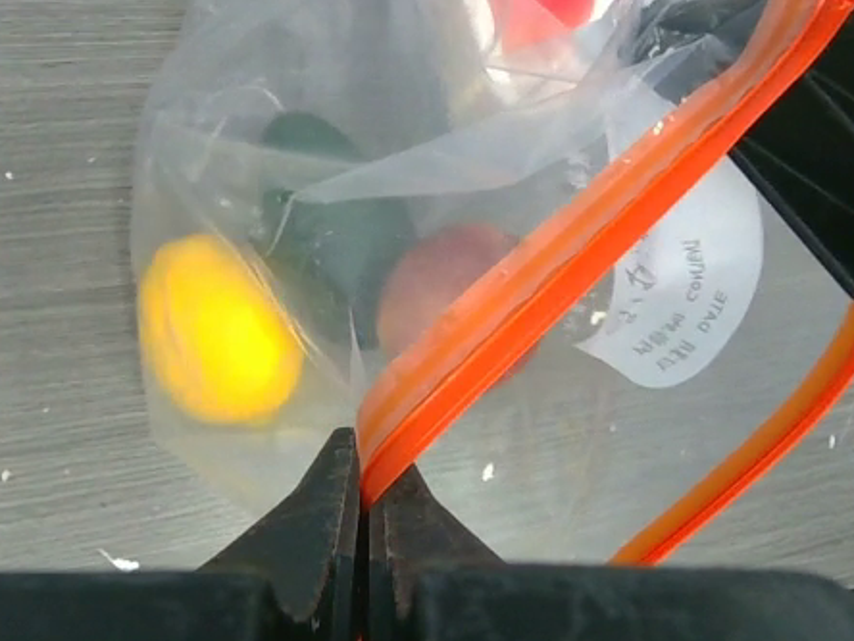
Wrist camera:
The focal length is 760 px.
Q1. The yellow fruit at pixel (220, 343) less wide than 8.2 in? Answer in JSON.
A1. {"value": true}

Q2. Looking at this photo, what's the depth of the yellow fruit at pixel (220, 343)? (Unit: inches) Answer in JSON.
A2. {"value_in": 12.5}

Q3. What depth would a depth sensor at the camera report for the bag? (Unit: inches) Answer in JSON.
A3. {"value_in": 4.5}

